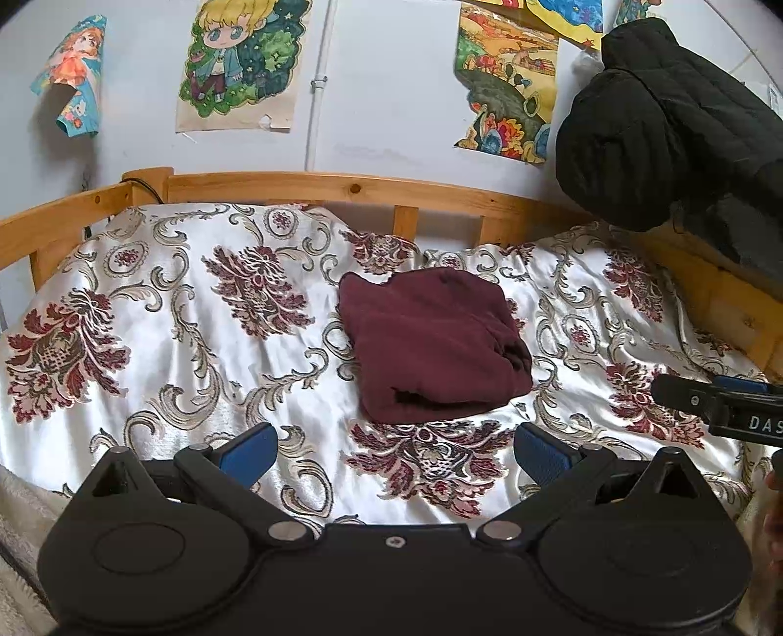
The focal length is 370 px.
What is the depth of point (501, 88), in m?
0.658
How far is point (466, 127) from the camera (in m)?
0.698
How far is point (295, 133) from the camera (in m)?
0.645
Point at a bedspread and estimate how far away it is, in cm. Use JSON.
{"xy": [191, 323], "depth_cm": 35.6}
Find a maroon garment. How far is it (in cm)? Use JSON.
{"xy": [439, 350], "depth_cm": 39.5}
